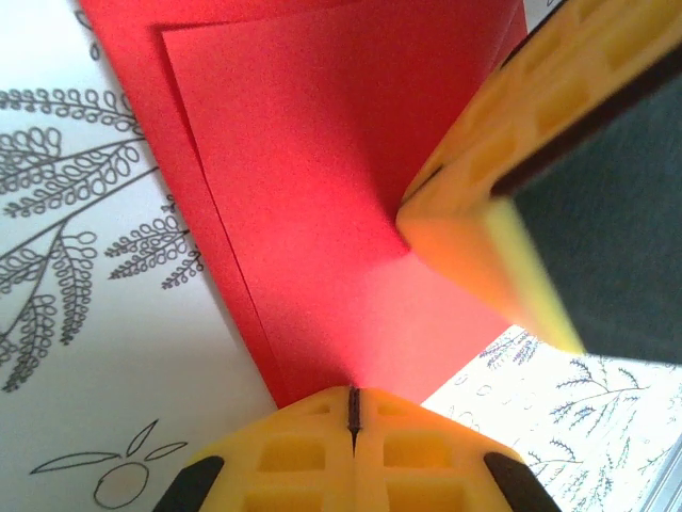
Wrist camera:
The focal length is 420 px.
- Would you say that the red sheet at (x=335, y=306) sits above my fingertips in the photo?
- Yes.
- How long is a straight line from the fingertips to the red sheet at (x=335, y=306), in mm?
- Something like 25 mm.
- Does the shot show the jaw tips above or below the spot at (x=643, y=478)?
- In the shot, the jaw tips are above the spot at (x=643, y=478).
